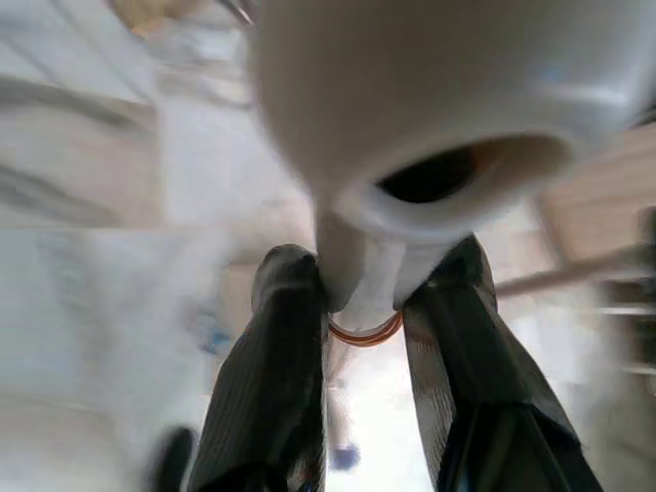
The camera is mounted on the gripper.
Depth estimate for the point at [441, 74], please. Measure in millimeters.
62 millimeters, roughly.
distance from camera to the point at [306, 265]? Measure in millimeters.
The camera is 78 millimeters from the point at [306, 265].
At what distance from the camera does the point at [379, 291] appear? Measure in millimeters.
79 millimeters from the camera.
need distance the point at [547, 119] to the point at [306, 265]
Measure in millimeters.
I'd say 47 millimeters.
